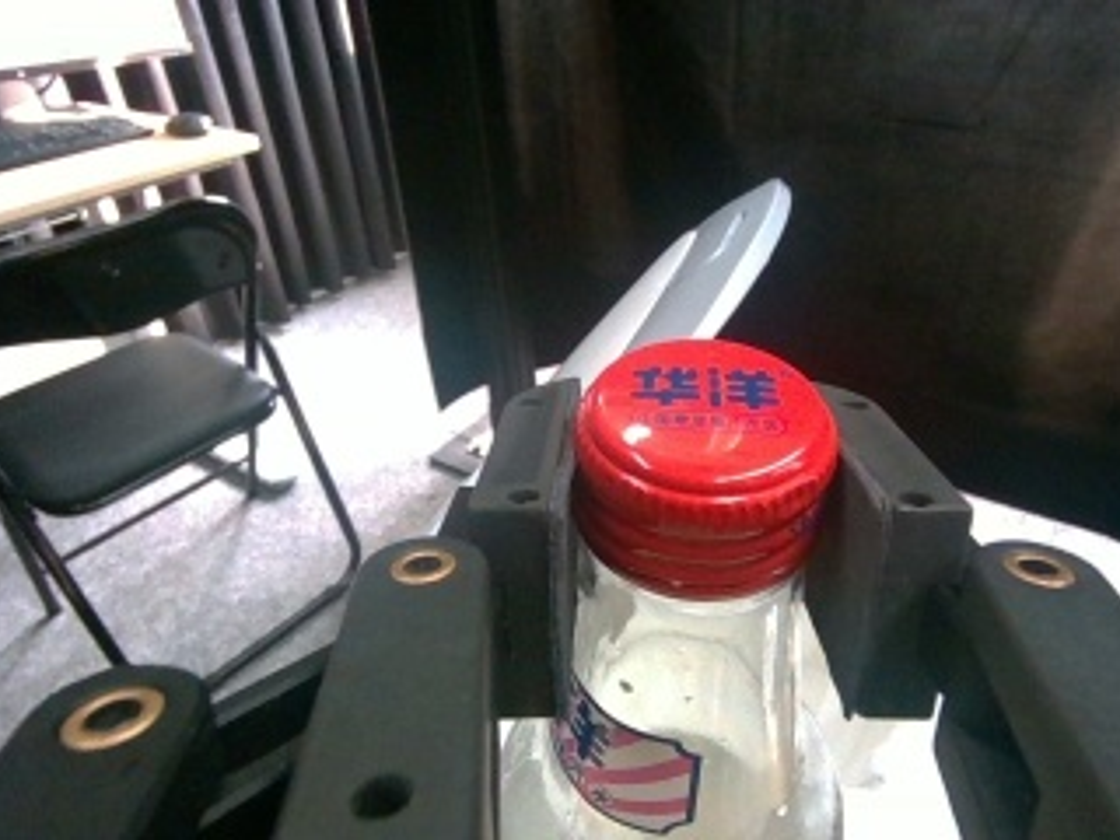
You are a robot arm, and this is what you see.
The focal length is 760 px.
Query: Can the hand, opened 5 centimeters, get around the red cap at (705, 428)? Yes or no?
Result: Yes
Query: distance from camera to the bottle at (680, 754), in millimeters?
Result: 94 millimeters
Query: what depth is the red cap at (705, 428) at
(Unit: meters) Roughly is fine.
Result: 0.09 meters
